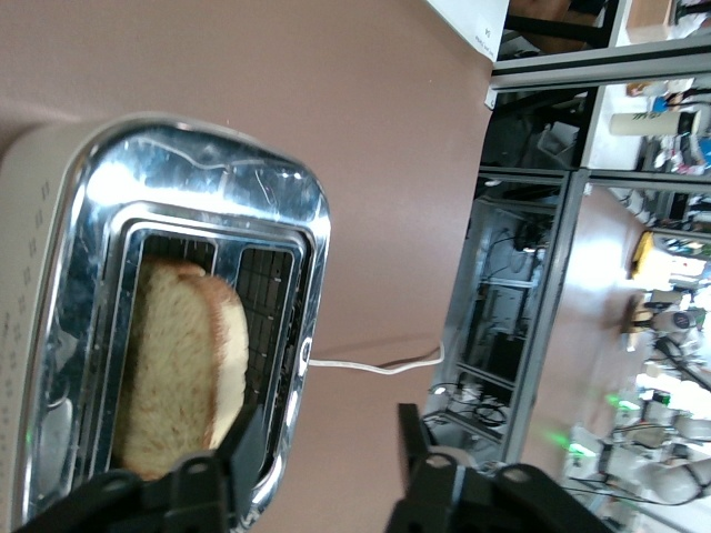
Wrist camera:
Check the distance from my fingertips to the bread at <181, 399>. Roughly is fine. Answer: 0.08m
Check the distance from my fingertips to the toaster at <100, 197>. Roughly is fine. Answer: 0.13m
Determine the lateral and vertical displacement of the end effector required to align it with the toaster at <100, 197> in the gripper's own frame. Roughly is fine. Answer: left: 0.09m, up: 0.09m
